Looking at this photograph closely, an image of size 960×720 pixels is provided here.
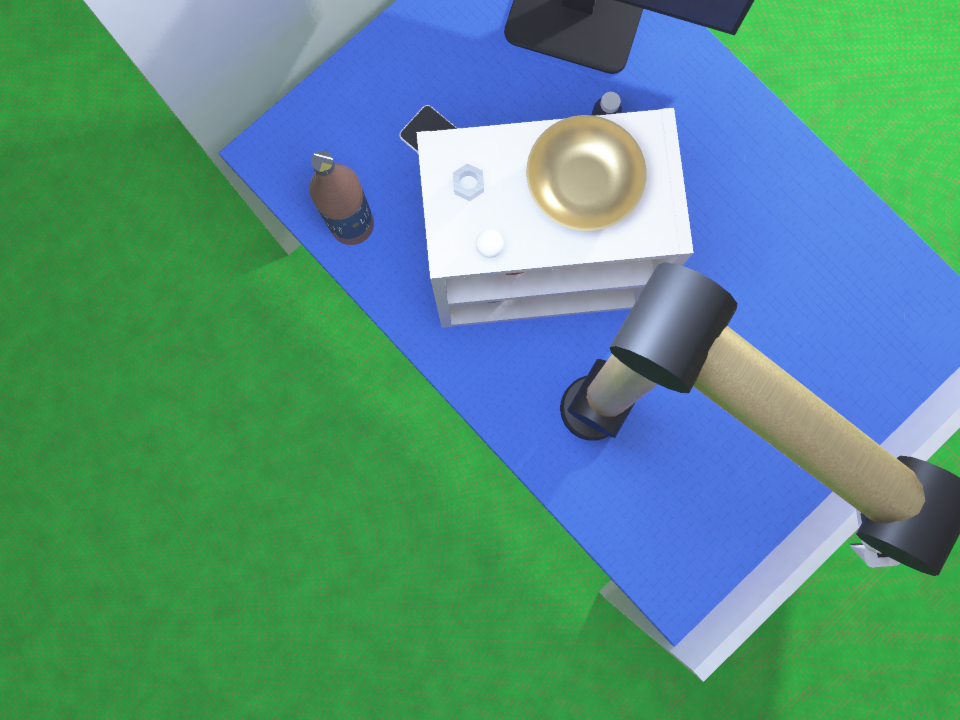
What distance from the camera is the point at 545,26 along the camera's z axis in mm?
1622

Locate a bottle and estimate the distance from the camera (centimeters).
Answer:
(340, 200), 137.4 centimeters

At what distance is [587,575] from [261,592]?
0.83 metres

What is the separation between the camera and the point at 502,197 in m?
1.21

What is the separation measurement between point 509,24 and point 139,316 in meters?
1.36

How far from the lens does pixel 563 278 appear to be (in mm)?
1375

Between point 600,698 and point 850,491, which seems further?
point 600,698

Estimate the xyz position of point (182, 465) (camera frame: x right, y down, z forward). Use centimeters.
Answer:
(-76.7, 27.2, 241.8)

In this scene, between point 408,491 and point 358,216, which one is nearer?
point 358,216

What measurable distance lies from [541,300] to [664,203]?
14.85 inches

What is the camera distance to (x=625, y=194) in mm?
1199

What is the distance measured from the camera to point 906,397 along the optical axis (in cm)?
154.3

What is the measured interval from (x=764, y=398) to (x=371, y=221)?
34.78 inches

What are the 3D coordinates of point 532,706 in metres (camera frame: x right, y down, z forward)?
(0.131, 0.863, 2.335)

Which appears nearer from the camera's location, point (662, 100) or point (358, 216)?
point (358, 216)

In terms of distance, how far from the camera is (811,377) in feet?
5.08

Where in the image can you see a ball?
(489, 243)

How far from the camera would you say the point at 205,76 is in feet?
5.06

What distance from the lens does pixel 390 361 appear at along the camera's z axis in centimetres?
245.6
